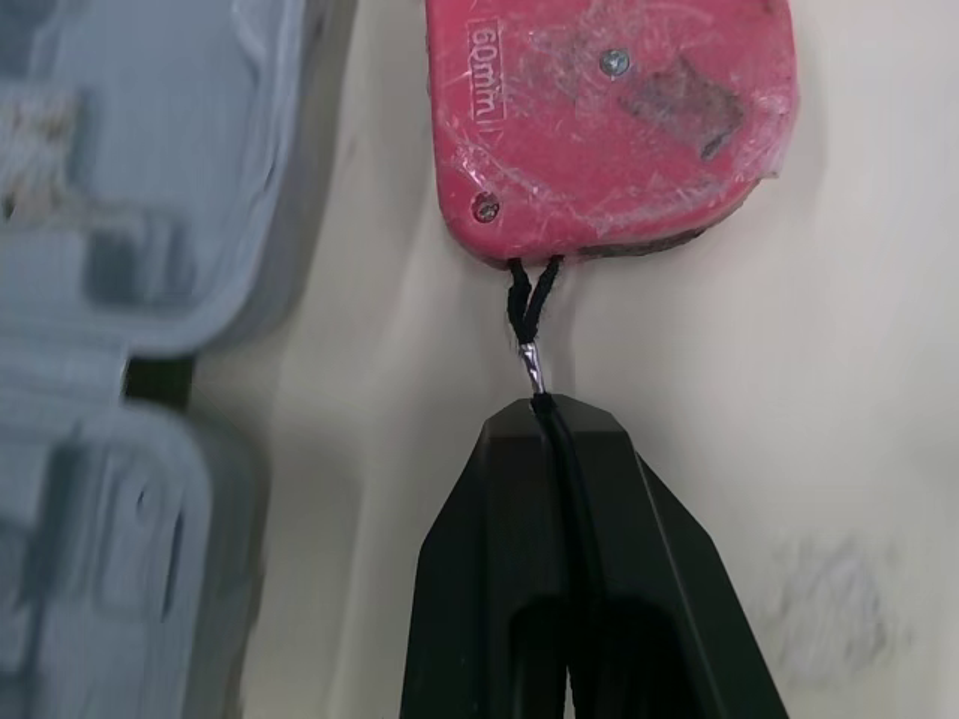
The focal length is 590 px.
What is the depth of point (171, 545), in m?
0.09
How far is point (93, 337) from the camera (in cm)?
9.7
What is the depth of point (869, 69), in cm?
9.7
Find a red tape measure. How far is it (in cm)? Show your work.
Position in the image: (607, 122)
Edges: (433, 133), (790, 133)
Apparent size = 790 - 433 = 357 px
Real size ≈ 5.4 cm
Distance = focal length · real size / apparent size = 590 · 5.4 / 357 = 8.9 cm
